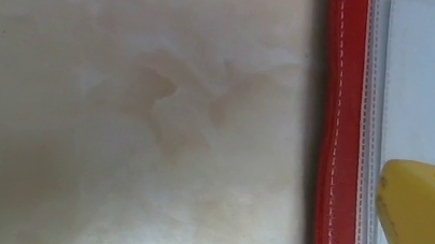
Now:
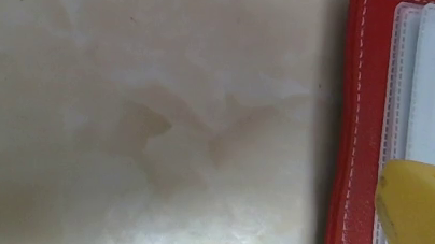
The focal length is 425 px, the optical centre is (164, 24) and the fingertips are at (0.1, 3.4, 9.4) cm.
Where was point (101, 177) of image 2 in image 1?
[112, 138]
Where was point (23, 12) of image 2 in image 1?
out of view
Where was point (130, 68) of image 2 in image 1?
[140, 34]
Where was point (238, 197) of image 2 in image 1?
[237, 158]
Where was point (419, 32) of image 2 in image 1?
[390, 8]
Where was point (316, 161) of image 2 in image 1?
[305, 125]
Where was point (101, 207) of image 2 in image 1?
[112, 166]
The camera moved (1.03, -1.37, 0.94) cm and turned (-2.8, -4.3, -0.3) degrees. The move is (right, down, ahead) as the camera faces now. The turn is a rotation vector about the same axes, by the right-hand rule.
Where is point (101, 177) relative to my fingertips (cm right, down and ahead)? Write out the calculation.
In image 1: (112, 138)
Lens distortion: small
Corrected for the turn = (112, 138) rotated by (2.8, 4.3, 0.3) degrees = (144, 115)
Shift in y = 115 − 177 = -62 px
Pixels from centre = 115 − 24 = 91 px
Depth = (focal length × move down − pixels from centre × move ahead) / shift = (425 × (-1.37) − 91 × 0.94) / (-62) = (-582.25 − 85.54) / (-62) = -667.79 / (-62) = 10.8 cm
Right of the camera = (x − centre x) × depth / focal length = (101 − 164) × 10.8 / 425 = -1.6 cm
Down from the camera = (y − centre y) × depth / focal length = (177 − 24) × 10.8 / 425 = 3.9 cm
Offset = (right, down, depth) − fingertips = (-1.6, 3.9, 10.8) − (0.1, 3.4, 9.4) = (-1.7, 0.5, 1.4) cm
Is that point where the fingertips would close? maybe
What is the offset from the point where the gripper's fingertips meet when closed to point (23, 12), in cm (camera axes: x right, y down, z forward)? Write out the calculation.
In image 1: out of view, so can't triangulate
Depth ≈ 9.7 cm
Right of the camera = (x − centre x) × depth / focal length = (23 − 164) × 9.7 / 425 = -3.2 cm
Down from the camera = (y − centre y) × depth / focal length = (12 − 24) × 9.7 / 425 = -0.3 cm
Offset = (right, down, depth) − fingertips = (-3.2, -0.3, 9.7) − (0.1, 3.4, 9.4) = (-3.3, -3.7, 0.3) cm
Is that point where the fingertips would close? no
